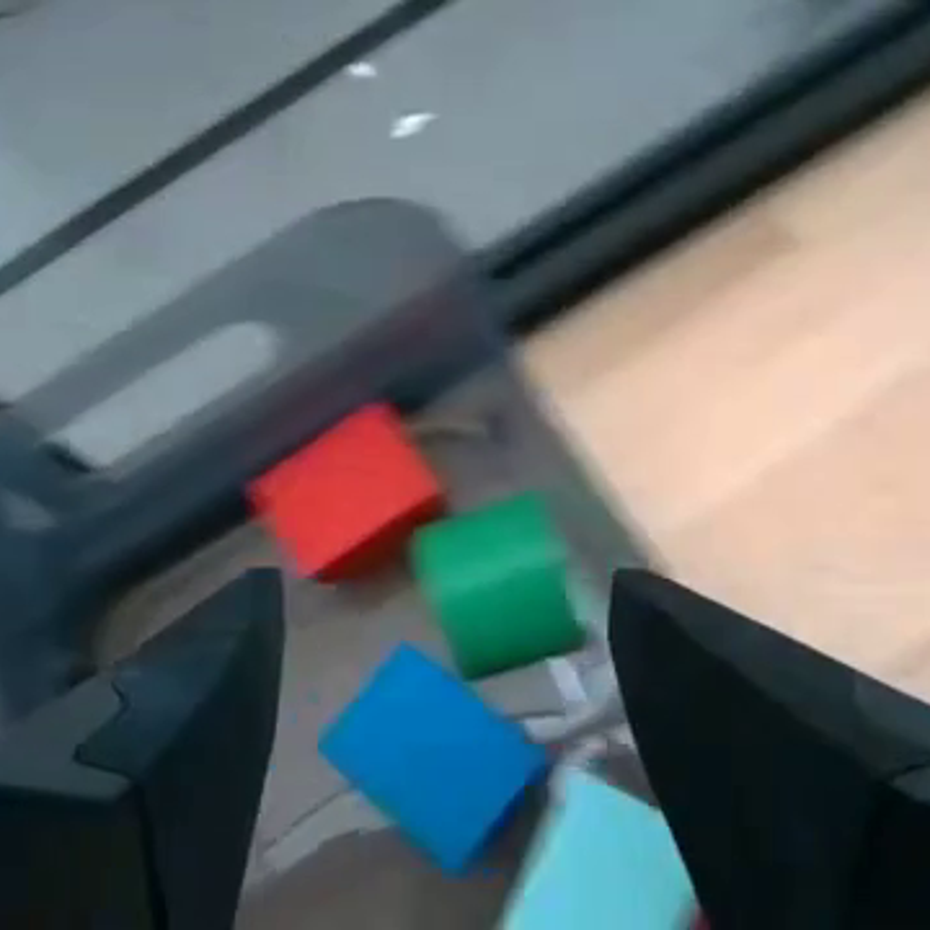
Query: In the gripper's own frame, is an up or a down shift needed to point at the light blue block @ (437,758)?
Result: down
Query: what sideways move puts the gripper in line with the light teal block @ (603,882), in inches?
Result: right: 1.3 in
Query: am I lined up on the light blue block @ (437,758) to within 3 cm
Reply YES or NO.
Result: NO
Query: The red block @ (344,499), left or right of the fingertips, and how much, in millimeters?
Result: left: 15 mm
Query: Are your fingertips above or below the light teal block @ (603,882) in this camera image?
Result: above
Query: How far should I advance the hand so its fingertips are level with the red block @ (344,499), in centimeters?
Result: approximately 9.1 cm
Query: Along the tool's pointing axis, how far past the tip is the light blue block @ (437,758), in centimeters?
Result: approximately 4.4 cm
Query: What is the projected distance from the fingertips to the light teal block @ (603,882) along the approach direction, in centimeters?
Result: approximately 1.8 cm
